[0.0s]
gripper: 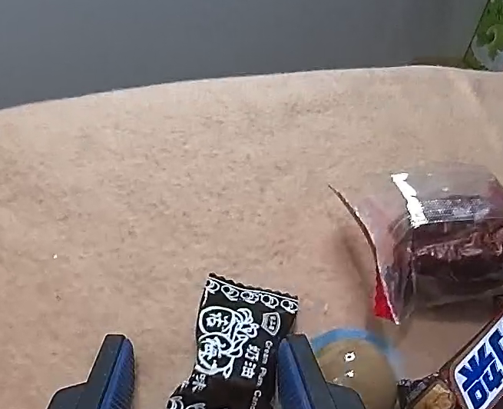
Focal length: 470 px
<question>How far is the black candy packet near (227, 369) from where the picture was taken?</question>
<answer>~4.6 inches</answer>
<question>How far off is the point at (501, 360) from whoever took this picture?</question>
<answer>~4.7 inches</answer>
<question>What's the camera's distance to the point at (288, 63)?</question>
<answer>~28.2 inches</answer>
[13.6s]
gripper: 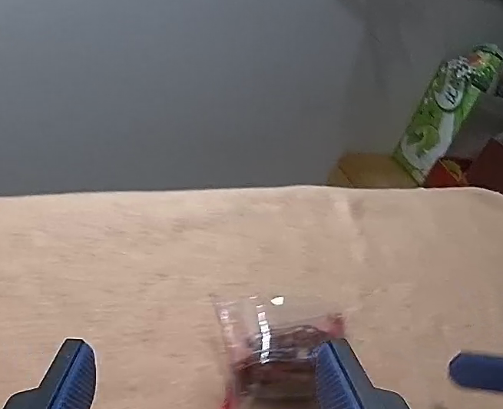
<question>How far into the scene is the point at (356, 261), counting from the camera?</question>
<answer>~11.6 inches</answer>
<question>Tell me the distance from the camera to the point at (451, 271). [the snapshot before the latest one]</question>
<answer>~5.2 inches</answer>
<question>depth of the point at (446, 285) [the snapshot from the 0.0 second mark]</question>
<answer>~5.2 inches</answer>
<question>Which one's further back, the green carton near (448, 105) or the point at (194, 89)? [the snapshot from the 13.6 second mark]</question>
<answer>The green carton near (448, 105)</answer>
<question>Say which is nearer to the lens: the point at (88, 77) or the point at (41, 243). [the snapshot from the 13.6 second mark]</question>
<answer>The point at (41, 243)</answer>
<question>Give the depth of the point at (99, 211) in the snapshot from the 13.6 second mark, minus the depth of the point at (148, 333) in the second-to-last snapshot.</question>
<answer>5.0 inches</answer>
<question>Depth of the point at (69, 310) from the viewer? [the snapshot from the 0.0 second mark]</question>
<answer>~5.0 inches</answer>
